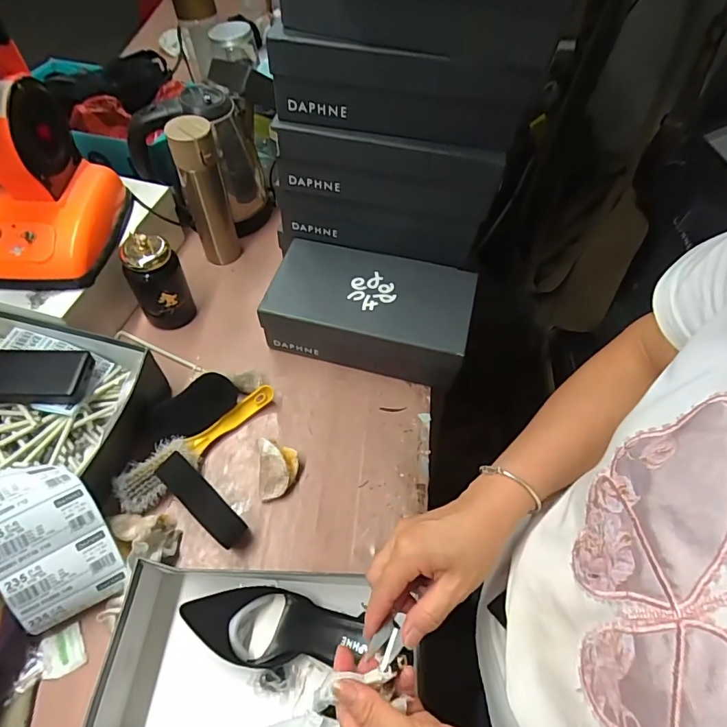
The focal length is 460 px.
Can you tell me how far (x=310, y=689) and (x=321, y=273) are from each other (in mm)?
530

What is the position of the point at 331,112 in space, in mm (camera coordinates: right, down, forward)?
(-39, -304, 563)

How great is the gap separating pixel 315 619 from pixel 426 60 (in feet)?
2.007

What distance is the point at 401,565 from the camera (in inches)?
13.62

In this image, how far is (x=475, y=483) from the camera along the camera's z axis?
0.395m

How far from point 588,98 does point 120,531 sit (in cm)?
86.1

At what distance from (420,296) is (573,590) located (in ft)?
1.482

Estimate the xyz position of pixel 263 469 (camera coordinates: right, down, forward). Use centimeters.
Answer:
(-12.9, 13.7, 60.2)

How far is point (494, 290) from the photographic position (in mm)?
893

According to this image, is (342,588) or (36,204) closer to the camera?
(342,588)

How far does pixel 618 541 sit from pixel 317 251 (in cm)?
59.2

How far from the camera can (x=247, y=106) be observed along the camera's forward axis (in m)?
0.755

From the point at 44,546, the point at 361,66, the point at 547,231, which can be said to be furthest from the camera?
the point at 547,231

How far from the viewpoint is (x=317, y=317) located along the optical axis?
0.644 metres

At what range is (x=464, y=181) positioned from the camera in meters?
0.580

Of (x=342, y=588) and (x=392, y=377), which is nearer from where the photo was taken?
(x=342, y=588)

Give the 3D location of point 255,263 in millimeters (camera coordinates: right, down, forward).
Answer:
(-191, -177, 824)

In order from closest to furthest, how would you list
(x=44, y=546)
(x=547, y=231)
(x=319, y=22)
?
(x=44, y=546) < (x=319, y=22) < (x=547, y=231)

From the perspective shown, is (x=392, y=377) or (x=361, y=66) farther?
(x=392, y=377)

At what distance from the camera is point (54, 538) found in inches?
18.87

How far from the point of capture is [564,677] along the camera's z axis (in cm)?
29.5

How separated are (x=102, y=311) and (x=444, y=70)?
59.8 cm

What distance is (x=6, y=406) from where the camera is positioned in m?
0.602
